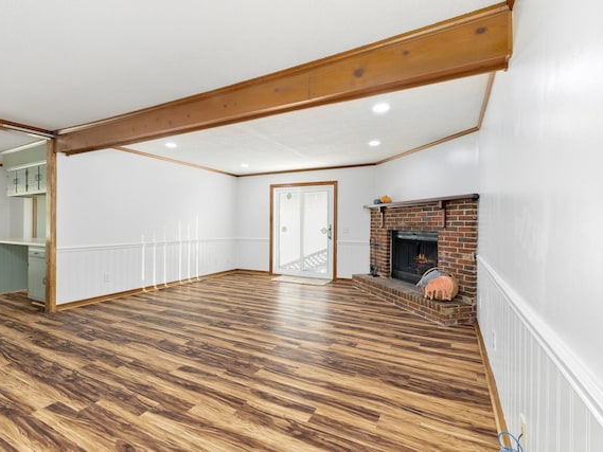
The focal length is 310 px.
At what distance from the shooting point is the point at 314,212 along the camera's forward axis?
6468 mm

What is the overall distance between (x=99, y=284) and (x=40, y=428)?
3201 millimetres

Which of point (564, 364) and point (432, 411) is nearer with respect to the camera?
point (564, 364)

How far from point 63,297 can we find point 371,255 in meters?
4.83

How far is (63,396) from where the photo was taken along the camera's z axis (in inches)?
78.6

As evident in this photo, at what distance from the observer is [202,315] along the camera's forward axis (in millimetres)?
3809

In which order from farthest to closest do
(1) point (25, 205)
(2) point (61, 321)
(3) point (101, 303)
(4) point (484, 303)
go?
(1) point (25, 205)
(3) point (101, 303)
(2) point (61, 321)
(4) point (484, 303)

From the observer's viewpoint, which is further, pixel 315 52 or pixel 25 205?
pixel 25 205

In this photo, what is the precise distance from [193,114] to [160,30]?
1002 mm

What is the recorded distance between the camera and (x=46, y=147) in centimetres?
411

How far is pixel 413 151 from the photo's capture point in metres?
4.78

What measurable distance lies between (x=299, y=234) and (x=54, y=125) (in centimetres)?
442

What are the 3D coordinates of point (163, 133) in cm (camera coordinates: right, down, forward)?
(-137, -92, 303)

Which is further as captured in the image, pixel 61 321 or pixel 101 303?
pixel 101 303

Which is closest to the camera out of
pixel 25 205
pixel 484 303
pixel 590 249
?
pixel 590 249

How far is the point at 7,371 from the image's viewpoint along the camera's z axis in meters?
2.32

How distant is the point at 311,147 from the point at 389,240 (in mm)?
2065

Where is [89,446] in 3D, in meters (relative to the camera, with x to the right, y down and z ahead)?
(-1.10, 1.14, 1.56)

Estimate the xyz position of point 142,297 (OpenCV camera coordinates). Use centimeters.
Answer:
(-247, 112, 471)

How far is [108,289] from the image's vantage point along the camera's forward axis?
15.1 feet

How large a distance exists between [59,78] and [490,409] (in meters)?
3.92

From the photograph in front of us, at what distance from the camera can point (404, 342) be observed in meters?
3.01

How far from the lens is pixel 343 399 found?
79.6 inches
